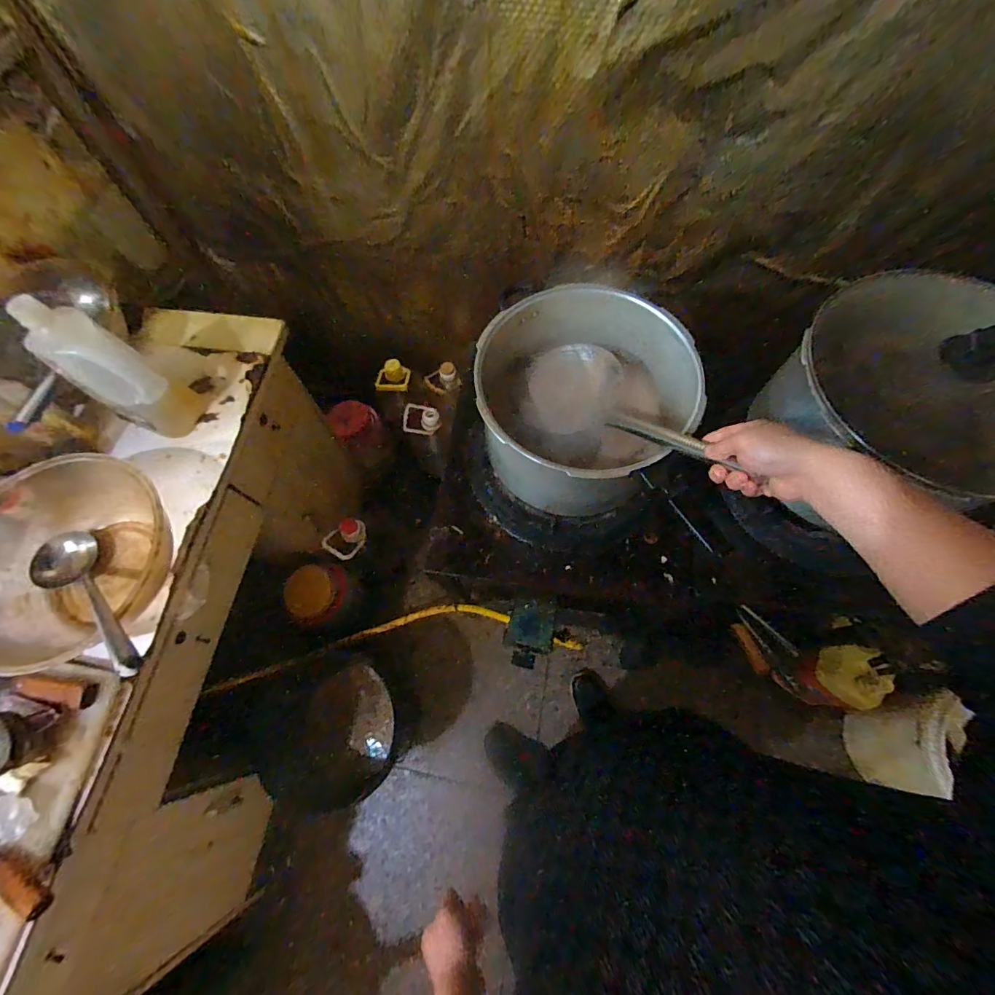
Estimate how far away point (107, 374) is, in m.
0.63
